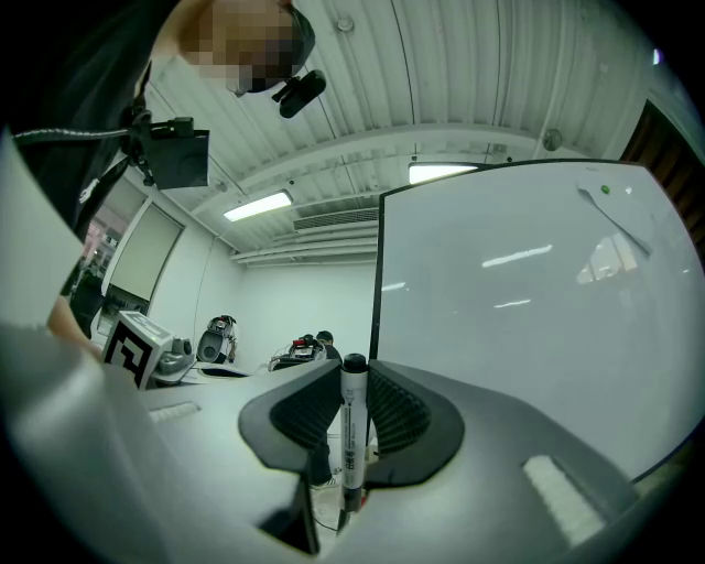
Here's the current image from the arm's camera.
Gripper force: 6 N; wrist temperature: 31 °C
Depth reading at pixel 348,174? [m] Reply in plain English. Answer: The camera is separated from pixel 348,174 by 1.70 meters.
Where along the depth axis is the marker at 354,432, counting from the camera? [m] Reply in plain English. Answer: The marker at 354,432 lies at roughly 0.09 meters from the camera.
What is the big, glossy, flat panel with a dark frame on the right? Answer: It is a whiteboard.
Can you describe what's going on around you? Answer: You are in a pale room with a ribbed ceiling, long lights and exposed pipes, with a marker held between your dark gripper fingers. A large whiteboard fills the right side, and a person in dark clothing is close by on the upper left. Another person in a dark cap is in the background near some equipment.
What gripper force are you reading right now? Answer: 6 N
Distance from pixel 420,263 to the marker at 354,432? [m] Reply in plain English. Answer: Going straight from the marker at 354,432 to pixel 420,263 covers 0.37 meters.
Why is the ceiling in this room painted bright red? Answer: It isn't red; the ceiling is whitish.
